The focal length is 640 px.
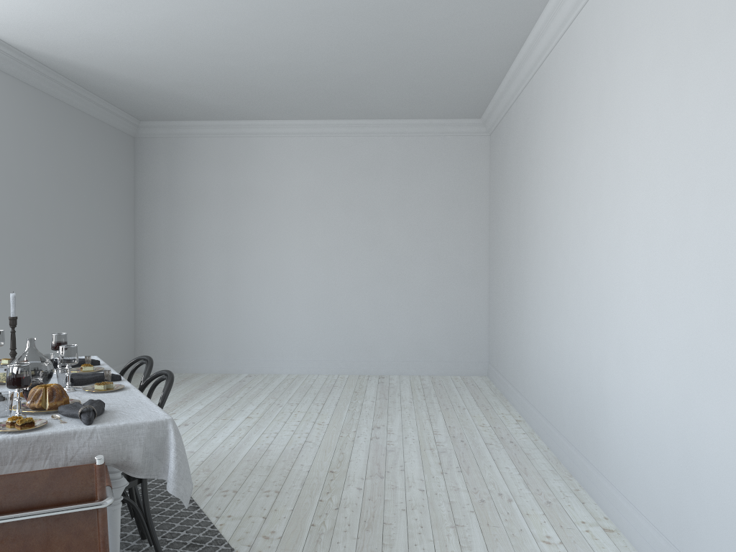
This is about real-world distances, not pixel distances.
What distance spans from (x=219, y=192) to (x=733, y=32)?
700 cm

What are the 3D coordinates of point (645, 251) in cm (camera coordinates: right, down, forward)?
(139, -12, 319)

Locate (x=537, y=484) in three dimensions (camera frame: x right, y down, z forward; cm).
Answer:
(111, 137, 419)

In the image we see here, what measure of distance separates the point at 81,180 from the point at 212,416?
3.13m

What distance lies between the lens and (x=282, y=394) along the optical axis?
7.10m

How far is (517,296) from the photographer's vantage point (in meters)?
6.46

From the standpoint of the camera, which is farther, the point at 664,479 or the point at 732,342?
the point at 664,479

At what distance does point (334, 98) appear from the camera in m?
7.24

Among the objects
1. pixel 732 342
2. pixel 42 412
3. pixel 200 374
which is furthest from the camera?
pixel 200 374

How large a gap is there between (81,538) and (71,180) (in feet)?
18.7

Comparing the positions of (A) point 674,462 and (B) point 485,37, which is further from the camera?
(B) point 485,37

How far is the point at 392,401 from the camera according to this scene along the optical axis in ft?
22.2

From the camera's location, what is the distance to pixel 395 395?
7.08m

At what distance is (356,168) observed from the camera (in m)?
8.43

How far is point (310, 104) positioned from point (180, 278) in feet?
9.67

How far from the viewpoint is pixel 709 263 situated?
100 inches

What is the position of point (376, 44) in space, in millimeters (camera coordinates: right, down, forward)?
(71, -1997, 5492)

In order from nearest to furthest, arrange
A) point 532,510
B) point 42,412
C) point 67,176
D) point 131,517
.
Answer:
point 42,412 < point 131,517 < point 532,510 < point 67,176

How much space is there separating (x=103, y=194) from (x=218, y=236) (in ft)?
5.06

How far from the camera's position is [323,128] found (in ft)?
27.5

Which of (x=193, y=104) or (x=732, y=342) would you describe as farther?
(x=193, y=104)

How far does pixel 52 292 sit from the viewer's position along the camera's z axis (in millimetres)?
6518

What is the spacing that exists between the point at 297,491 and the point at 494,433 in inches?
82.5
